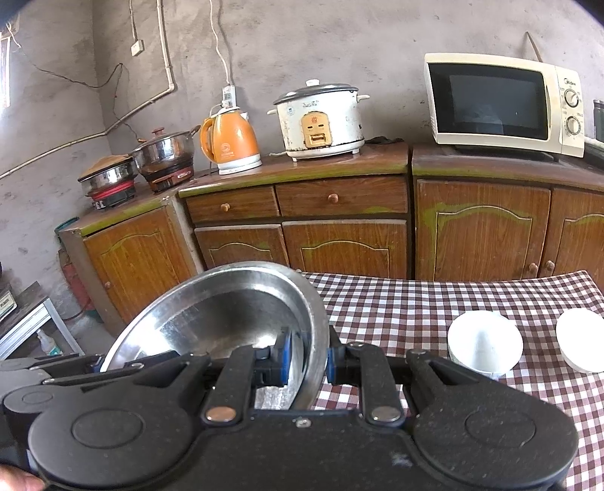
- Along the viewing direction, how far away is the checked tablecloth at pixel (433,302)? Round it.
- 54cm
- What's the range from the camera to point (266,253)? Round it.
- 91cm
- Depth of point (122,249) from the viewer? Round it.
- 90cm
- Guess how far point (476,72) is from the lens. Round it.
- 47cm
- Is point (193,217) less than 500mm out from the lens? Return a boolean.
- false
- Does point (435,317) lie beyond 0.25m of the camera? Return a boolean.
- true
